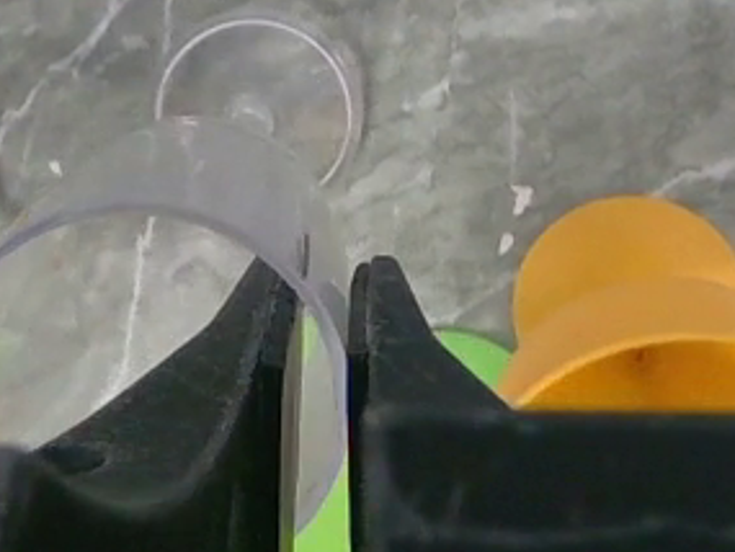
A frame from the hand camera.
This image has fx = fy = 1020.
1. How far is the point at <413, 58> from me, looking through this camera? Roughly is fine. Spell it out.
thirteen inches
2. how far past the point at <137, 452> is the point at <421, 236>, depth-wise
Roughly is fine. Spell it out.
ten inches
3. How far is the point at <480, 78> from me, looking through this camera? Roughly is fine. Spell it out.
thirteen inches
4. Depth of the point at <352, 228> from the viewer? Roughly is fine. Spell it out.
fourteen inches
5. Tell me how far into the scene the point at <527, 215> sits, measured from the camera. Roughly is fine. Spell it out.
thirteen inches
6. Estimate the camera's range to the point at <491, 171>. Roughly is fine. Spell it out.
thirteen inches
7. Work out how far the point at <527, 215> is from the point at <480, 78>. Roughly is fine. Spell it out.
two inches
